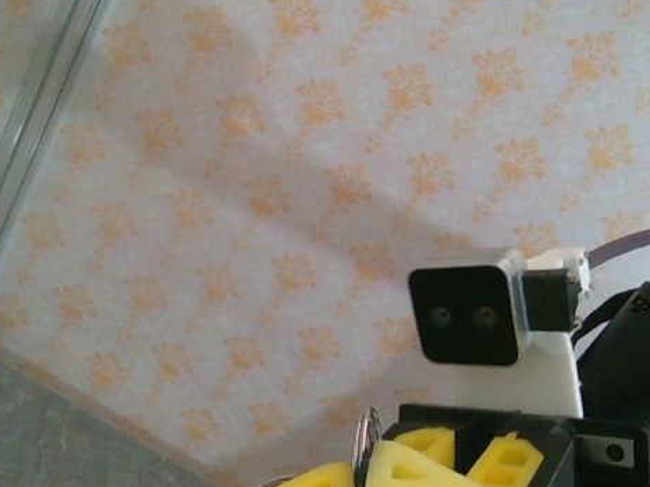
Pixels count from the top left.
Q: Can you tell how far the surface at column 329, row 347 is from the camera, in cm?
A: Maybe 66.8cm.
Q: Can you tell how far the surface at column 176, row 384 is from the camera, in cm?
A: Maybe 70.9cm.
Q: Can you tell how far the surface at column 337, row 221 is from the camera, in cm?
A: Maybe 63.3cm.
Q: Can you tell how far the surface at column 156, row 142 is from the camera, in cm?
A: Maybe 64.1cm.
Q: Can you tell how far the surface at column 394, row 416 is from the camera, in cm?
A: Maybe 67.6cm.
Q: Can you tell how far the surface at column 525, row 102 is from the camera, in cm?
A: Maybe 57.4cm.
